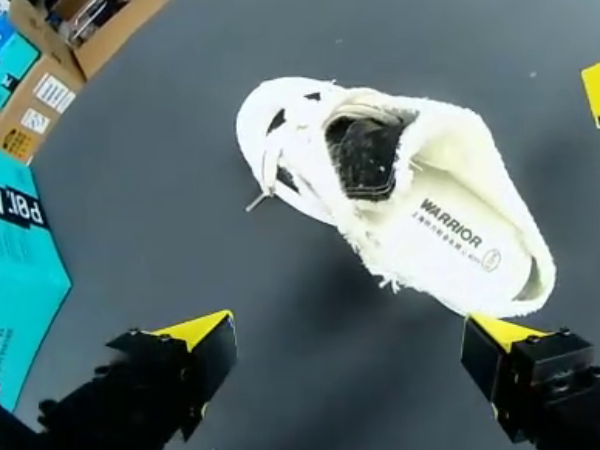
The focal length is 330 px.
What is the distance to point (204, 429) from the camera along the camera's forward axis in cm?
24.5

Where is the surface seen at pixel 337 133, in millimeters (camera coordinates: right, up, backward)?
(21, 53, -183)

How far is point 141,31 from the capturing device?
1.204ft

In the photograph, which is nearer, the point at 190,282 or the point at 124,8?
the point at 190,282

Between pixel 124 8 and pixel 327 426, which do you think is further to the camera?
pixel 124 8

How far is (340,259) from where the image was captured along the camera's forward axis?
24.7 cm

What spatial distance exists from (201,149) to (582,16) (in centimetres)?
49.1

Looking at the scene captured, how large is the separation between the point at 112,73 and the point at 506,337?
19.25 inches

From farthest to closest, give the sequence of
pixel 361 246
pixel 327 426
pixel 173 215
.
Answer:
pixel 173 215, pixel 327 426, pixel 361 246

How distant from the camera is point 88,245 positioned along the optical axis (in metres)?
0.309

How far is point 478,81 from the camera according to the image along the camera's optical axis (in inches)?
9.77

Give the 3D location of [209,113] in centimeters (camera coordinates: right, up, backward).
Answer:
(-9.2, 10.7, -30.1)

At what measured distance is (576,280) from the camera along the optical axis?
7.80 inches

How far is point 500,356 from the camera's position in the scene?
0.246ft

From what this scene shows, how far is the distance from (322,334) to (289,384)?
0.050 meters

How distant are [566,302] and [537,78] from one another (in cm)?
21.8

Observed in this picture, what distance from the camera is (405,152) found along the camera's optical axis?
127mm

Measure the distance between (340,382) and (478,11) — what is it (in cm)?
39.2

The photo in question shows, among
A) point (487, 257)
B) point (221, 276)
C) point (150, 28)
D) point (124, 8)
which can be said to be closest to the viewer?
point (487, 257)

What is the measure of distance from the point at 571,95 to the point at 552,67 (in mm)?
37

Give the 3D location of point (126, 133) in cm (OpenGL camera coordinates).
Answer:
(-20.2, 9.8, -32.5)

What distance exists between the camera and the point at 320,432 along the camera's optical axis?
0.225 metres

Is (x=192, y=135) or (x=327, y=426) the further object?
(x=192, y=135)
